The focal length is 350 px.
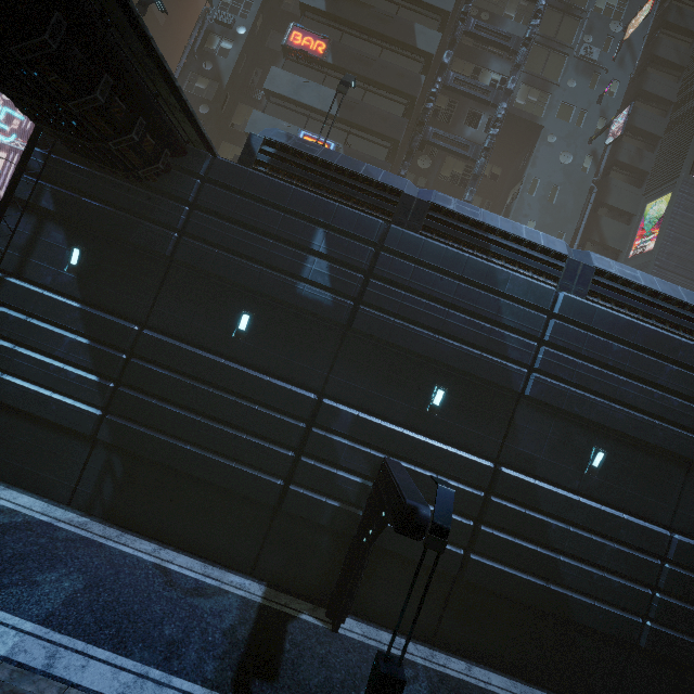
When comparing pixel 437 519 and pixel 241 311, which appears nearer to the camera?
pixel 437 519

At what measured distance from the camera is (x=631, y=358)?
11172mm

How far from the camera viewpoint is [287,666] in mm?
8227

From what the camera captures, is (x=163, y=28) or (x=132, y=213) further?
(x=163, y=28)

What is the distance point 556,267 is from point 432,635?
1263 cm

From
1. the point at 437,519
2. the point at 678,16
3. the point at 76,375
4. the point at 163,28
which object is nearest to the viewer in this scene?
the point at 437,519

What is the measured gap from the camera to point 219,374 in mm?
10773

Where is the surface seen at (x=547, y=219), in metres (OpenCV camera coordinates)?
(14.06, -8.96, 24.39)

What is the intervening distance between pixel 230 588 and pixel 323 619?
287 cm

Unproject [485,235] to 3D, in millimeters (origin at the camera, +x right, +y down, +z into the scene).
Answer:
(4657, -3744, 11688)

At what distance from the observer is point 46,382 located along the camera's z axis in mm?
10617

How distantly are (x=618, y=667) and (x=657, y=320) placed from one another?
11.2 m

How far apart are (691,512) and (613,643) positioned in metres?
4.85

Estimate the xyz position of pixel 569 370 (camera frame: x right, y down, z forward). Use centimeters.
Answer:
(712, 75, 1109)

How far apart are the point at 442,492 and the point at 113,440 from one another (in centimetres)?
980

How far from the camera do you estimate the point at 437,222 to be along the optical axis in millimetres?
11852

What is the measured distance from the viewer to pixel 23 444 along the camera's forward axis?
10711 mm

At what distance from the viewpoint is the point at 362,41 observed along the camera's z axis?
21.9 metres

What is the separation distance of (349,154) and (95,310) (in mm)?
16791

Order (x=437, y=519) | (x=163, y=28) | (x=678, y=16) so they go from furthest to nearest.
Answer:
(x=163, y=28), (x=678, y=16), (x=437, y=519)

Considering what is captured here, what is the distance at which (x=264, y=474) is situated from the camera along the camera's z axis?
35.2ft

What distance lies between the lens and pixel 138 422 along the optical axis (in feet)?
35.1

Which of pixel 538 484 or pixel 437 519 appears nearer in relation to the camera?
pixel 437 519
